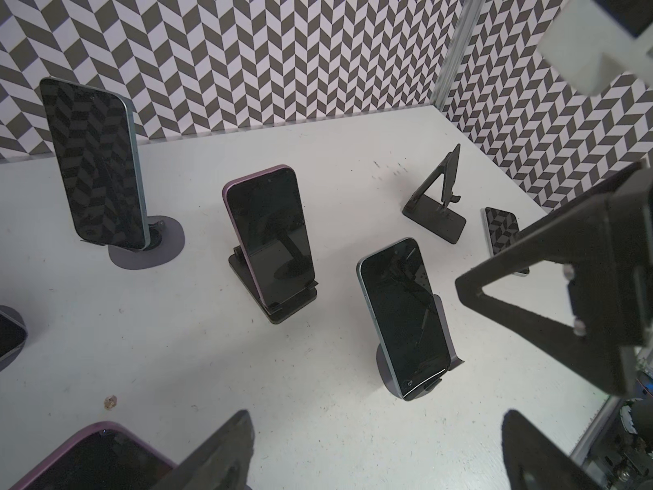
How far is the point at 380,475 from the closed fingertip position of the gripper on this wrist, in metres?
0.250

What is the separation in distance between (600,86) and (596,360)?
10.2 cm

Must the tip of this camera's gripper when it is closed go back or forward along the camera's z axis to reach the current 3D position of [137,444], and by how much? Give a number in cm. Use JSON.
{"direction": "forward", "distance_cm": 6.7}

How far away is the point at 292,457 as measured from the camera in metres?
0.276

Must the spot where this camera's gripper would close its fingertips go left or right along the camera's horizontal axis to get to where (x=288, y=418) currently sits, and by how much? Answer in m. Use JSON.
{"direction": "left", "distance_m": 0.055}

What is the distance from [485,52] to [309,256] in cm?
69.3

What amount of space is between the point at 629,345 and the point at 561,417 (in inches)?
14.19

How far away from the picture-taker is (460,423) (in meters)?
0.300

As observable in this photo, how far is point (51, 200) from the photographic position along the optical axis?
0.442 meters

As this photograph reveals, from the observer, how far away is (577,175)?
54.2 centimetres

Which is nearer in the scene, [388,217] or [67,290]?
[67,290]

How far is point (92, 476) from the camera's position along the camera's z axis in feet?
0.472

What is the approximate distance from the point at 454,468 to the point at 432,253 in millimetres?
288

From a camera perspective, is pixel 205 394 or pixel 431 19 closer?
pixel 205 394

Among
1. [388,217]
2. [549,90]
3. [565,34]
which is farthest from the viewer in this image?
[549,90]

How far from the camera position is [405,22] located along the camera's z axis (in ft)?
2.025

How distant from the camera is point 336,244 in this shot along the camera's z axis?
0.444m

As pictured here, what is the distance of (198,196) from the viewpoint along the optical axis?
0.471 meters

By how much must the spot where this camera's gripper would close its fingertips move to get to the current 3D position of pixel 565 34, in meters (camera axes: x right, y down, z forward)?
(0.082, -0.138, 0.015)

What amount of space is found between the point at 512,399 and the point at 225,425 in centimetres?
38.8

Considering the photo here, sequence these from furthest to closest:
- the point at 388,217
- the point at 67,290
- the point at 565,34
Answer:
the point at 388,217 > the point at 67,290 > the point at 565,34

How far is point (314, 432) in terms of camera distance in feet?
0.950

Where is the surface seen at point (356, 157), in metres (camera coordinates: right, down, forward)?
(0.070, -0.167, 0.584)

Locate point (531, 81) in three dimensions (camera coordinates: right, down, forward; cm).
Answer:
(46.5, -34.8, 58.4)

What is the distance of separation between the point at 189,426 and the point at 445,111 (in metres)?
0.894

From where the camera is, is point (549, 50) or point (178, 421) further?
point (178, 421)

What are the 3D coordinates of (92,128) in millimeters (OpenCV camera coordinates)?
(-215, -100, 310)
